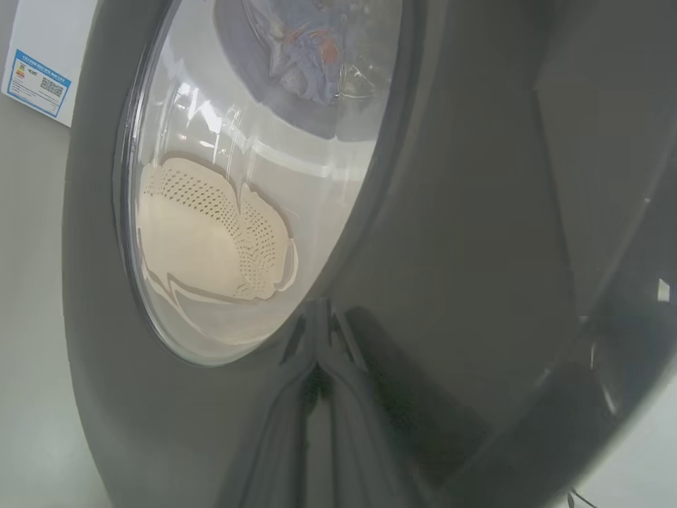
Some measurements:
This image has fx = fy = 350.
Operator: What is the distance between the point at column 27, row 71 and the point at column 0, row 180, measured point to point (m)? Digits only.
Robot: 0.17
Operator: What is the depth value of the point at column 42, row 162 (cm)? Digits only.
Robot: 54
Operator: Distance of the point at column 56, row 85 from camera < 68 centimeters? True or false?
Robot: True
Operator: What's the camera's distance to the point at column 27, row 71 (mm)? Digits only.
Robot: 461
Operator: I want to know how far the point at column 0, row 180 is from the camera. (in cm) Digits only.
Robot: 49
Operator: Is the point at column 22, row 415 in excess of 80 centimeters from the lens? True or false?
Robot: False
